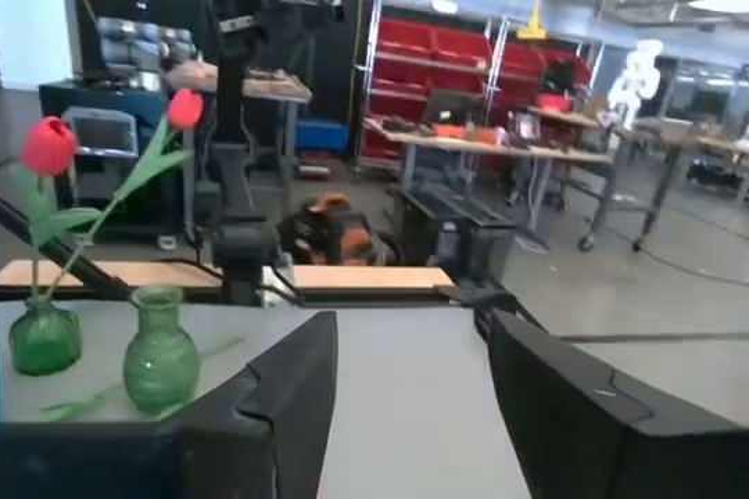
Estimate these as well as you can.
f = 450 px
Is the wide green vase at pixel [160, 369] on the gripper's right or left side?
left
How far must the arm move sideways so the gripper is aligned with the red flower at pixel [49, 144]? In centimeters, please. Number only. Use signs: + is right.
-25.1
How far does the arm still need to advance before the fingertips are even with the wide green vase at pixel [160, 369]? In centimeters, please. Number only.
27.9
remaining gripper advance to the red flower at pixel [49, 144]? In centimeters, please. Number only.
23.8
